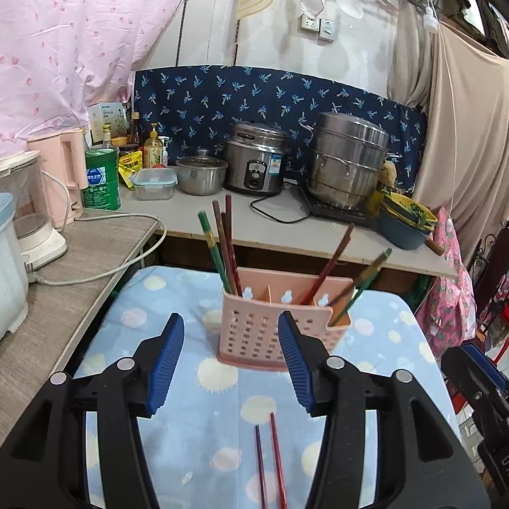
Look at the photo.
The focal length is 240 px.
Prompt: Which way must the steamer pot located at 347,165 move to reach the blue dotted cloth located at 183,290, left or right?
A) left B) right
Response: A)

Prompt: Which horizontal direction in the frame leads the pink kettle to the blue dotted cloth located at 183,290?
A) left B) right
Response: B)

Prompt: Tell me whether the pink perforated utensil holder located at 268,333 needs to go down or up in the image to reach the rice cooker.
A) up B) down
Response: A)

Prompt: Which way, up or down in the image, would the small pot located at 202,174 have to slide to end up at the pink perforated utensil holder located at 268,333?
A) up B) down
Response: B)

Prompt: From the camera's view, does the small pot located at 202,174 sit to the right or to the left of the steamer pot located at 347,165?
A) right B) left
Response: B)

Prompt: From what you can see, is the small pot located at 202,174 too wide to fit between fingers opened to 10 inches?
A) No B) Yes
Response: A)

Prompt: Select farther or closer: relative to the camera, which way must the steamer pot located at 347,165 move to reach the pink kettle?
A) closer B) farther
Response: A)

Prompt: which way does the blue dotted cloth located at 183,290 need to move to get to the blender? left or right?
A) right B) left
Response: B)

